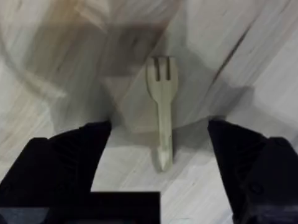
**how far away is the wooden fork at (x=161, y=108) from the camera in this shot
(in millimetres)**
About 200 millimetres.

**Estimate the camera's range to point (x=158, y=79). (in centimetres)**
About 19 centimetres.

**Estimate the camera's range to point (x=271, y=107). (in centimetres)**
Roughly 21 centimetres from the viewpoint.

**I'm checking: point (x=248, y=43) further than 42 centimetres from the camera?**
no

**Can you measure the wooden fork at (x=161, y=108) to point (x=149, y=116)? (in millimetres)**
About 14 millimetres apart.

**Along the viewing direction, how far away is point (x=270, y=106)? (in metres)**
Depth: 0.21 metres.

